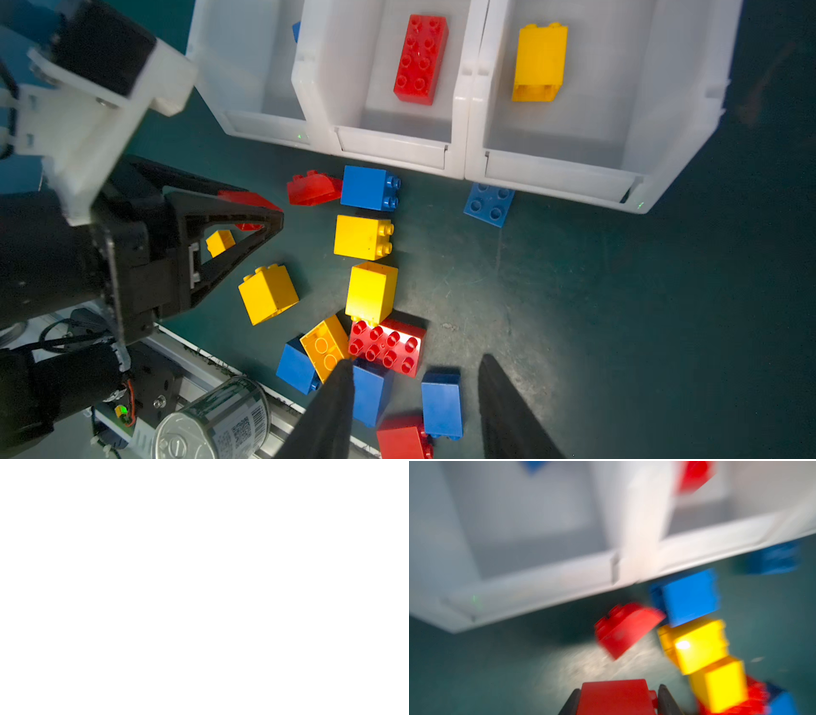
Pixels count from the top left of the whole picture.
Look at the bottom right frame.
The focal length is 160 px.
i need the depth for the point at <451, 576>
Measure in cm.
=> 10.3 cm.
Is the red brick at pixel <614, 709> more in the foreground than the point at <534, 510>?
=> Yes.
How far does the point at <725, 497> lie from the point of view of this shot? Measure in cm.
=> 14.8 cm.
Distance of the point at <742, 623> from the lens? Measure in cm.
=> 17.0 cm.
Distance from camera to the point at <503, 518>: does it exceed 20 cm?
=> No.
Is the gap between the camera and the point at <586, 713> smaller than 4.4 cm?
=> No.
